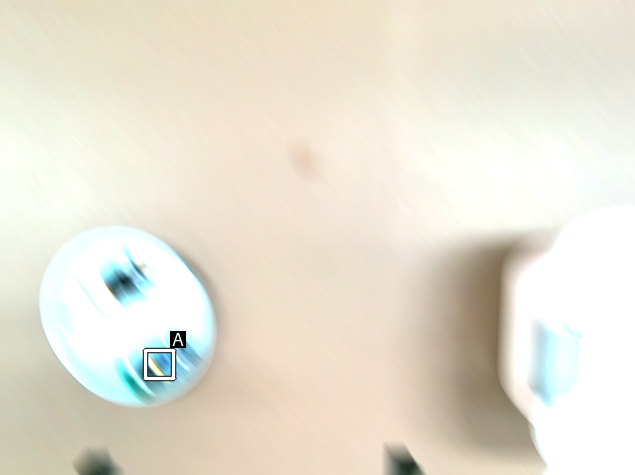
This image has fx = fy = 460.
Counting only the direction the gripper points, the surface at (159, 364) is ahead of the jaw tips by thirty-four centimetres.
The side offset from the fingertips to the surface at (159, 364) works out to thirteen centimetres left.
